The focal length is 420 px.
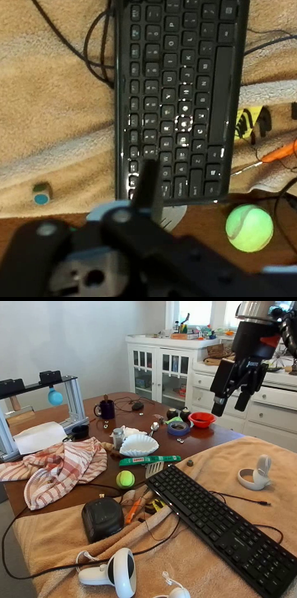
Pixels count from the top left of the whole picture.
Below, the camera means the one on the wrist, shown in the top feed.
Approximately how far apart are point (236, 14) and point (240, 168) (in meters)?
0.201

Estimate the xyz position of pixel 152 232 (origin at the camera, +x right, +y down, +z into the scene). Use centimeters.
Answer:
(0.1, 2.1, 10.9)

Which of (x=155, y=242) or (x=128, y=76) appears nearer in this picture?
(x=155, y=242)

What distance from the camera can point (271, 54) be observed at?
46.9 centimetres

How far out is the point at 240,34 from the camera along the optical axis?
1.428ft

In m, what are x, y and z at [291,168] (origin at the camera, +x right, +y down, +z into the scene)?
(0.185, 0.026, 0.530)

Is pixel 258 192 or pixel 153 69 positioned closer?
pixel 153 69

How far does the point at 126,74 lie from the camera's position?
443 mm

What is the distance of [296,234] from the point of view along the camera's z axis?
609mm

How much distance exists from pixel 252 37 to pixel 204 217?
0.852ft

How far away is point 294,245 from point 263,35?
32.9 cm

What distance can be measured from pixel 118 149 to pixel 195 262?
39.7 centimetres

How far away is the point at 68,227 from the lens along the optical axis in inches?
4.45

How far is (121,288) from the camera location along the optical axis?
120 millimetres

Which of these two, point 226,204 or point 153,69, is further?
point 226,204

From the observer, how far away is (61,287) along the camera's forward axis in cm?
10.7

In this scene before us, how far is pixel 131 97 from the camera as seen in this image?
1.482ft
